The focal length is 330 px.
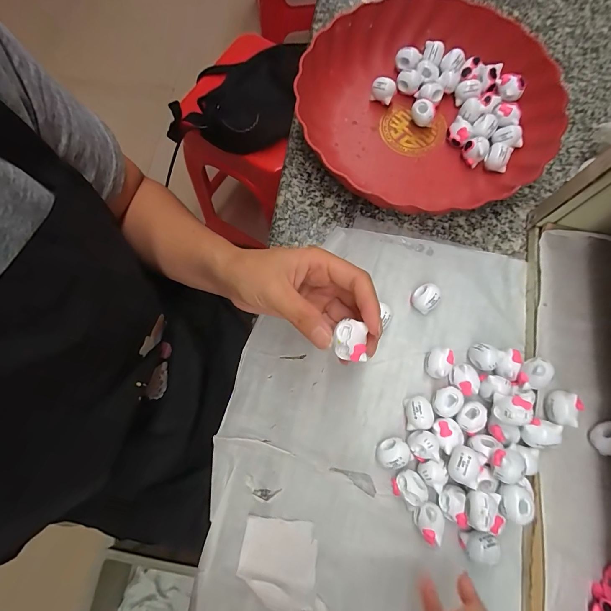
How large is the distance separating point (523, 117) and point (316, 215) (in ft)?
0.764

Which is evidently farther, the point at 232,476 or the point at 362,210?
the point at 362,210

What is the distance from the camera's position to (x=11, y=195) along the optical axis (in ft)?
0.621

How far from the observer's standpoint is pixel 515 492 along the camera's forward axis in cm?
23.1

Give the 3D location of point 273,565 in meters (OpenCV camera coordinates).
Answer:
(-0.024, 0.194, 0.249)

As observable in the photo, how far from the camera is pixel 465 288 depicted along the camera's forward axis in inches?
11.85

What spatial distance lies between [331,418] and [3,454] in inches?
8.38

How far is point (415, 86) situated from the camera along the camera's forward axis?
13.96 inches

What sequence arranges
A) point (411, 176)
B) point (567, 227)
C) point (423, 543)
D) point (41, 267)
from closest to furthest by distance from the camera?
1. point (41, 267)
2. point (423, 543)
3. point (567, 227)
4. point (411, 176)

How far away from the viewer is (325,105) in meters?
0.359

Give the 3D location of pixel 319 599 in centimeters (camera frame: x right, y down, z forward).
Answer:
(1.0, 21.2, 24.0)

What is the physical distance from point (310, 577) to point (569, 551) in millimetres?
188

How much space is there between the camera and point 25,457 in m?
0.195

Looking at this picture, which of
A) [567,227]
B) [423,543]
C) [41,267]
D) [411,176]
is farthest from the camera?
[411,176]

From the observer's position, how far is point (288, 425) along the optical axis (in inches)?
10.88

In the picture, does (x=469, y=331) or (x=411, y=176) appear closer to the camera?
(x=469, y=331)

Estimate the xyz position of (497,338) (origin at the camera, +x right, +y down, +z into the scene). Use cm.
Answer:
(16.9, 2.9, 29.2)

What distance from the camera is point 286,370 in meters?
0.290

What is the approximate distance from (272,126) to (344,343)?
588 mm

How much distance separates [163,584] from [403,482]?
98.6 cm

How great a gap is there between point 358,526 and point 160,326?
0.235m

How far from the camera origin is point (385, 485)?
263mm

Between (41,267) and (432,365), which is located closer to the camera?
(41,267)
